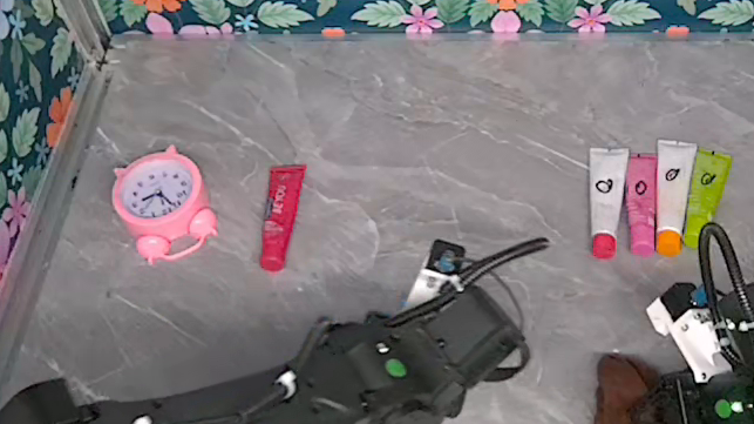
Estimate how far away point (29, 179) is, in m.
1.108
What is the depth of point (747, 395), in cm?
73.5
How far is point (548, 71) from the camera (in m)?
1.200
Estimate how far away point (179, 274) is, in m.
0.996
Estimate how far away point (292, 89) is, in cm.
116.6
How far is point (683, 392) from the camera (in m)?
0.749
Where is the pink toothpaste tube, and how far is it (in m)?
(640, 182), 1.050 m
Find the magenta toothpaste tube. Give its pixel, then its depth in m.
(286, 184), 1.055 m
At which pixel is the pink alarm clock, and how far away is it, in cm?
(161, 196), 102.2 cm
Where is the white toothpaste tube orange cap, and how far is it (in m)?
(674, 161), 1.073 m
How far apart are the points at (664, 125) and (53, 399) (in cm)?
84.0
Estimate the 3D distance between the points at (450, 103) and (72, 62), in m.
0.549
